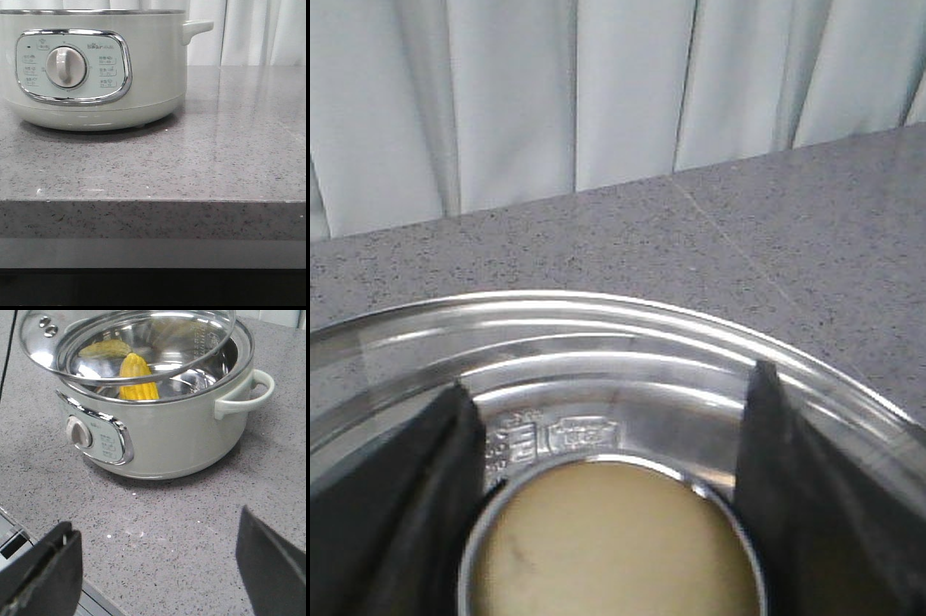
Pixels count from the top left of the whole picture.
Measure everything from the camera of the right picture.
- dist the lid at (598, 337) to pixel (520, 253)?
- 13 inches
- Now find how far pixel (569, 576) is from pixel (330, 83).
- 17 inches
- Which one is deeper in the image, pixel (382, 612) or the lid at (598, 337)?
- the lid at (598, 337)
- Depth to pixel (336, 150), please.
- 19 inches
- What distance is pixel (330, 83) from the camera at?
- 17 inches
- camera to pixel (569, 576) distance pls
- 4 inches
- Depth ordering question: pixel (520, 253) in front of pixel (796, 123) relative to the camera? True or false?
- true
